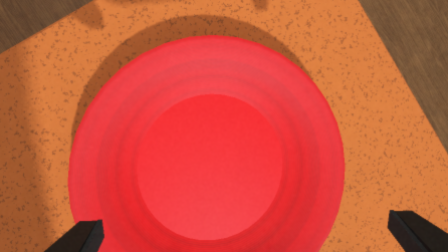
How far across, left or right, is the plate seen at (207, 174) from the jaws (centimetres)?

1.9 cm left, approximately.

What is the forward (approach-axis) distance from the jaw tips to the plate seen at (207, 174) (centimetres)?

11.9 cm or so.

